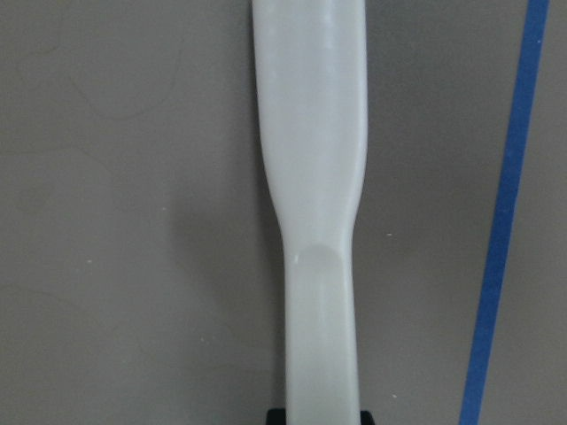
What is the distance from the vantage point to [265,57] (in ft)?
0.441

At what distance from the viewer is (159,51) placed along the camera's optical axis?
0.200m

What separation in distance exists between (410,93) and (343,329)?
128 millimetres

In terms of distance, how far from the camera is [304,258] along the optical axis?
0.128 metres

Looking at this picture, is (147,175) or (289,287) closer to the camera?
(289,287)

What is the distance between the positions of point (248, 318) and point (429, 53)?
0.525ft

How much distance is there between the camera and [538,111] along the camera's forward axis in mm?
201

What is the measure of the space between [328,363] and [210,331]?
0.344ft

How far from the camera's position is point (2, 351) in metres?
0.217

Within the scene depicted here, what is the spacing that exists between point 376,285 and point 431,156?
0.071m

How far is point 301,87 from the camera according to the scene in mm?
129

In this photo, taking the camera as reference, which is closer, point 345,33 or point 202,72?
point 345,33

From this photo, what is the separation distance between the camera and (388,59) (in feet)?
0.654

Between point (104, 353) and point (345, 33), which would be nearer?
point (345, 33)

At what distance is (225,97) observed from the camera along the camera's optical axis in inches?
7.95

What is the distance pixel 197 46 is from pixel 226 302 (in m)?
0.129

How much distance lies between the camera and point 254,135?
0.203 meters

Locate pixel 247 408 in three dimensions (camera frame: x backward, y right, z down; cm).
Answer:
(-21.7, -2.0, 10.5)

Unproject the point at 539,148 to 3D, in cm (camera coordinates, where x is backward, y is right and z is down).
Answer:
(-20.2, 12.6, -3.1)

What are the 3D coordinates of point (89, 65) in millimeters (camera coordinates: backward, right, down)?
(-201, -96, -72)

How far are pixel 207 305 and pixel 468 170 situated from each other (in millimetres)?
148
